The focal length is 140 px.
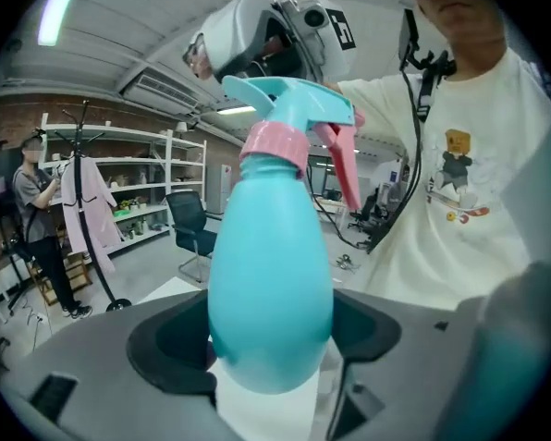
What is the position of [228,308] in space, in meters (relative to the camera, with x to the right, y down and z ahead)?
(-0.020, 0.039, 0.053)

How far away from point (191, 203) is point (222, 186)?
238.7 cm

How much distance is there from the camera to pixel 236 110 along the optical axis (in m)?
2.272

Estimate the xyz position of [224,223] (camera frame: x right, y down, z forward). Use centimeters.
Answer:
(-2.5, 0.1, 6.5)

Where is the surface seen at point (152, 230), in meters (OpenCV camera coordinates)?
(-2.255, 0.180, 2.029)

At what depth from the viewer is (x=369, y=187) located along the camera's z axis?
14.273ft

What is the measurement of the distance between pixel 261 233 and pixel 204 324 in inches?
2.49

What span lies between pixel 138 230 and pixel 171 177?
1.367 metres

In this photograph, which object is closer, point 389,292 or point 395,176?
point 389,292

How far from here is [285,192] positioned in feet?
0.202

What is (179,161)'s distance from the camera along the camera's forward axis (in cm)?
231.1

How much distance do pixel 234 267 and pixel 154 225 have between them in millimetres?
3016

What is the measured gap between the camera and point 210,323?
0.060 meters

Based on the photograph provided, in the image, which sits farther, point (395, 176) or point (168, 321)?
point (395, 176)

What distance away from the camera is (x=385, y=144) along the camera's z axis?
3.635 meters

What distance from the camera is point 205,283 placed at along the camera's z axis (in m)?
1.439

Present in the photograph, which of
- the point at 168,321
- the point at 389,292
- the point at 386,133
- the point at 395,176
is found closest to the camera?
the point at 168,321

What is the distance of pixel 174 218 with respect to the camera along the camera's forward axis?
1.298 metres

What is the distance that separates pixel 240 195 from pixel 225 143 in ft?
17.331

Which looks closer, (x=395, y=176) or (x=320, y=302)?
(x=320, y=302)

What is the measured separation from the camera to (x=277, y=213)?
0.059 m

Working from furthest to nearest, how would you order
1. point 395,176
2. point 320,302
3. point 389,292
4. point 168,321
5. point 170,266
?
1. point 395,176
2. point 170,266
3. point 389,292
4. point 320,302
5. point 168,321

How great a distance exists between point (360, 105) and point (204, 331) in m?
3.759
